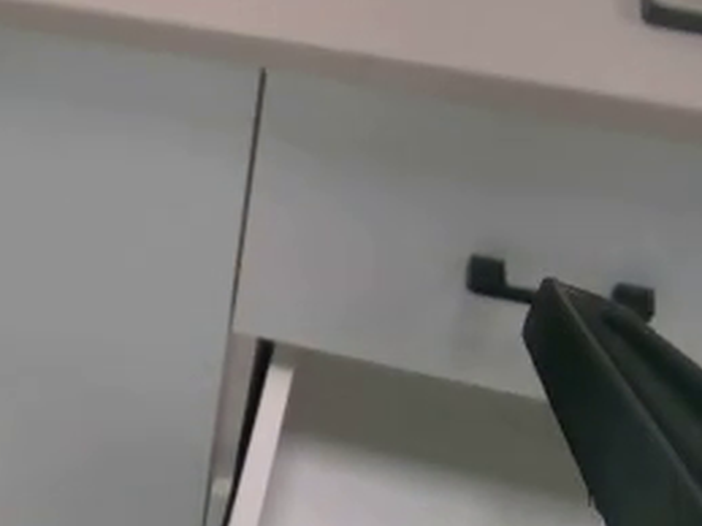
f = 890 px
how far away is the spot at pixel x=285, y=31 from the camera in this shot approximately 0.456 meters
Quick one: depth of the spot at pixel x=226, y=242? approximately 0.563 meters
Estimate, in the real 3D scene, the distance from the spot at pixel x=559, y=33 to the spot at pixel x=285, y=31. approximately 0.146 meters
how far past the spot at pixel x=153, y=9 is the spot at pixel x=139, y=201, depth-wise approximately 0.095 meters
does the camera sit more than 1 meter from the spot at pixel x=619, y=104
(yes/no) no
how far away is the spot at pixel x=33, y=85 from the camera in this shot approximately 0.494 meters
